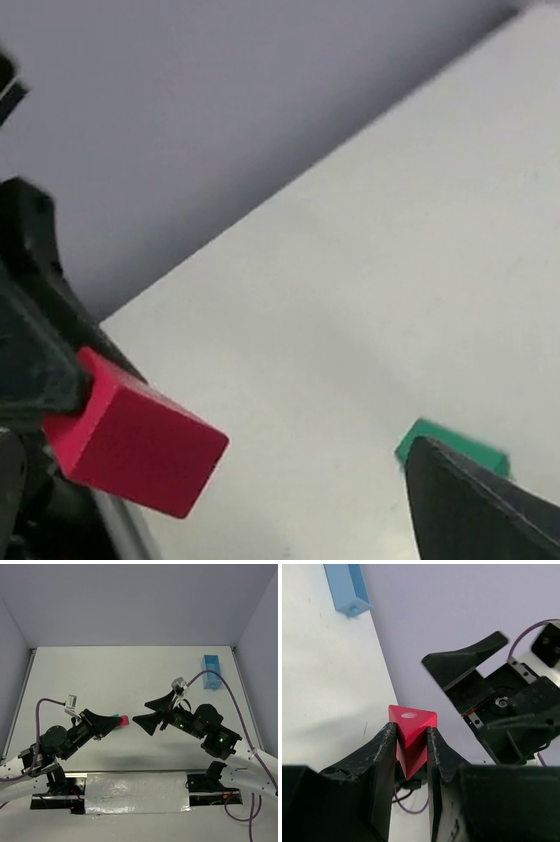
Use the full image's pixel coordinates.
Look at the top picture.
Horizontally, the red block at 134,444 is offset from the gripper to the left.
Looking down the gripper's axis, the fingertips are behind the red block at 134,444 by 0.025 m.
